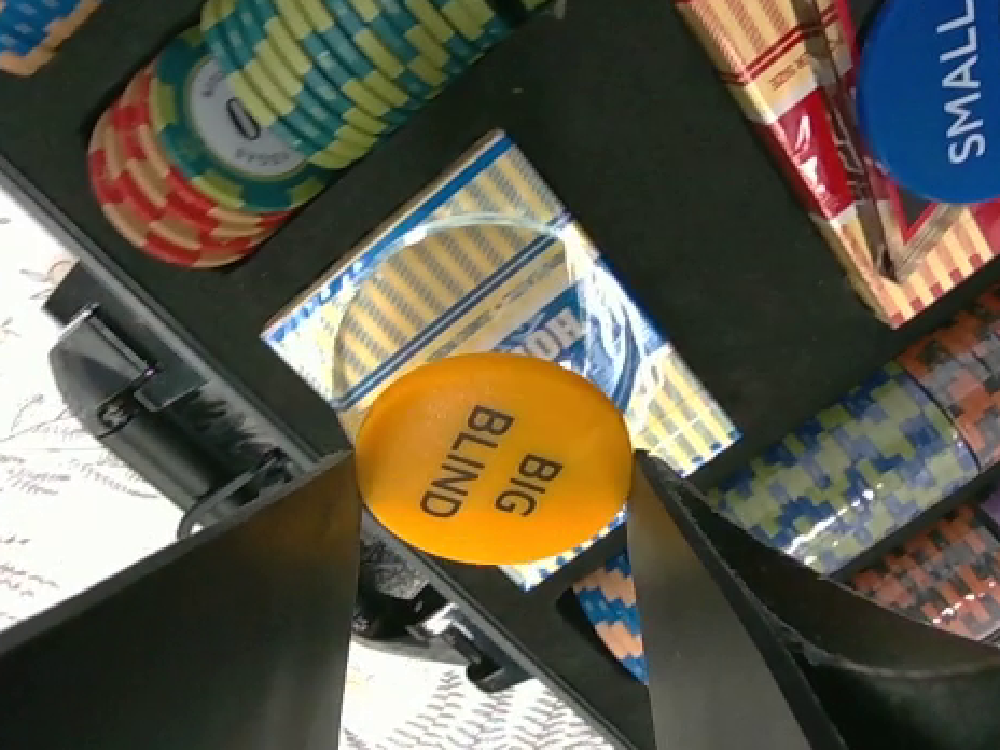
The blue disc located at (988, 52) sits 15.5 cm from the camera.
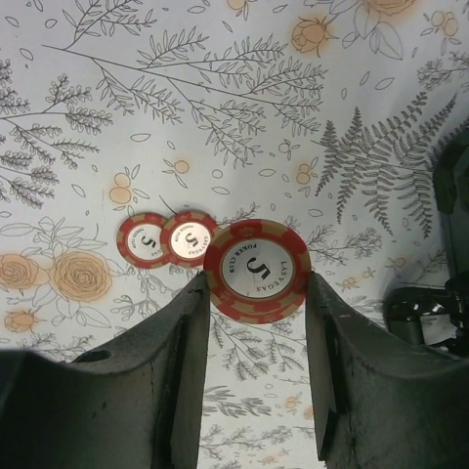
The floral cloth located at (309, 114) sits 23.6 cm from the camera.
